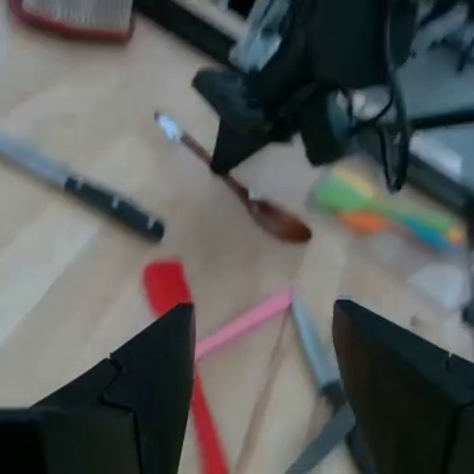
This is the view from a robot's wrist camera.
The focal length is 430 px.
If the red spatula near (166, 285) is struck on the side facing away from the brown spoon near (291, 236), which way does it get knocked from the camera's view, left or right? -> right
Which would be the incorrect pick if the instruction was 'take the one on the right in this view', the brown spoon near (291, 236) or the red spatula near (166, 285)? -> the red spatula
